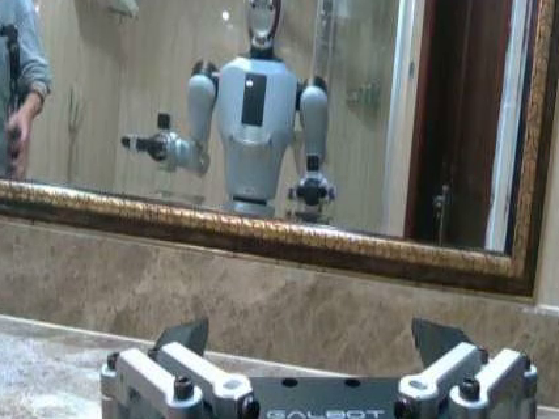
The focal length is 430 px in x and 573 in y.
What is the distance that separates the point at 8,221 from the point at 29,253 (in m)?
0.052

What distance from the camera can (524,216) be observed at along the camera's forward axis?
0.662 metres

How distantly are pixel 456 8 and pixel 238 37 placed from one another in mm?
1333

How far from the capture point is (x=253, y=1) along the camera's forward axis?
1.234 m

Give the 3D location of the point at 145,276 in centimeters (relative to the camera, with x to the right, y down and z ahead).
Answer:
(-22.1, 8.3, 71.2)

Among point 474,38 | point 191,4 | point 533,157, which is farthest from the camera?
point 191,4

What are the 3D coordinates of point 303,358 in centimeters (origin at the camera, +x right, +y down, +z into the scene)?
(3.8, 18.2, 70.4)

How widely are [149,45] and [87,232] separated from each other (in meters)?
2.122

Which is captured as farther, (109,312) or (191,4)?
(191,4)

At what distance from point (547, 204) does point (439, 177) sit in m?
0.967

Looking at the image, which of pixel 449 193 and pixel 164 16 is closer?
pixel 449 193

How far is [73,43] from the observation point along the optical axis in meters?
2.150

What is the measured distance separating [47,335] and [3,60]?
1081mm

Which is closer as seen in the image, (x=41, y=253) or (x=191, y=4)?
(x=41, y=253)

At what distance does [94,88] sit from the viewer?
2372mm

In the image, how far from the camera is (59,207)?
0.704 m

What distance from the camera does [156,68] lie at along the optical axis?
2.615m

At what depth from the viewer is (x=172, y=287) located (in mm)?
710

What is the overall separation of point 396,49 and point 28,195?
176.2cm

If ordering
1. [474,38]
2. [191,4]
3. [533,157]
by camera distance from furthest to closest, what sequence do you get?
[191,4], [474,38], [533,157]

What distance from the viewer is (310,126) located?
144.5 centimetres

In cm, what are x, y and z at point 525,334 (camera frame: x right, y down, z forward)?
(39.4, 15.0, 67.7)

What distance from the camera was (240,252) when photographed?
703 mm
